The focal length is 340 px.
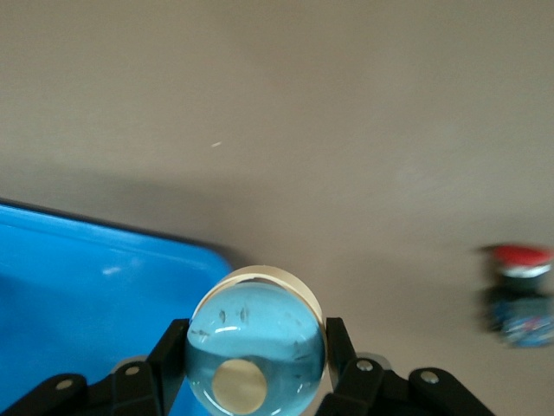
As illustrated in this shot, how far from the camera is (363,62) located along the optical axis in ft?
0.93

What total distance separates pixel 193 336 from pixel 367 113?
0.761 ft

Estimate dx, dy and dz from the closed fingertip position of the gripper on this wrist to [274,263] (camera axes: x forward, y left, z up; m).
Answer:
(0.136, -0.007, 0.012)

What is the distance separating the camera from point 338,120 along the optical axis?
0.948 ft

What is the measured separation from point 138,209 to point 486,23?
13.31 inches

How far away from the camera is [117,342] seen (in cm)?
31.0

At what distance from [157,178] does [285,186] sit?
11.4 cm

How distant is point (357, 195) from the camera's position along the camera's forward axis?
0.959 ft

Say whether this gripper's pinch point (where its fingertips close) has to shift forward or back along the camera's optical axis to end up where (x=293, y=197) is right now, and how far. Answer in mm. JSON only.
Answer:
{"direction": "forward", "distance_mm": 131}

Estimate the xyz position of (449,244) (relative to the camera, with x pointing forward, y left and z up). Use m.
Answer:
(0.291, -0.149, -0.031)

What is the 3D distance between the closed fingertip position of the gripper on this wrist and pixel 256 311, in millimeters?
44

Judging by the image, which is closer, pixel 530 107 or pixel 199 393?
pixel 199 393

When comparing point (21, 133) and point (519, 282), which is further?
point (21, 133)

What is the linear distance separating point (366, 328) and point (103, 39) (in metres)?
0.35

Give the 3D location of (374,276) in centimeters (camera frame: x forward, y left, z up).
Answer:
(29.6, -8.4, -6.0)

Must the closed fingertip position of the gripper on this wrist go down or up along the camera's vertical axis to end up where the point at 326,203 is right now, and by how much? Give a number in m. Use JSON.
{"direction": "up", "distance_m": 0.065}

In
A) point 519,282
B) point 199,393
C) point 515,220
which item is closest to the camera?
point 199,393

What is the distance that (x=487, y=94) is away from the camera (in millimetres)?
281

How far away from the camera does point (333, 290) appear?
11.77 inches

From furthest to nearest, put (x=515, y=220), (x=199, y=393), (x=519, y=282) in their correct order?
1. (x=515, y=220)
2. (x=519, y=282)
3. (x=199, y=393)

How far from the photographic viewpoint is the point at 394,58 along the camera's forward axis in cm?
28.3

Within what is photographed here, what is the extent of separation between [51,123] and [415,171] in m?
0.33

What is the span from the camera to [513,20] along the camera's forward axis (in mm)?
276

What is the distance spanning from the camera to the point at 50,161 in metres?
0.30

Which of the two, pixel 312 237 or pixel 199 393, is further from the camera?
pixel 312 237

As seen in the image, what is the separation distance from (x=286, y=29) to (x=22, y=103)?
0.25m

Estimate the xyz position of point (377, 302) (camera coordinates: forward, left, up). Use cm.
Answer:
(29.8, -8.8, -8.3)
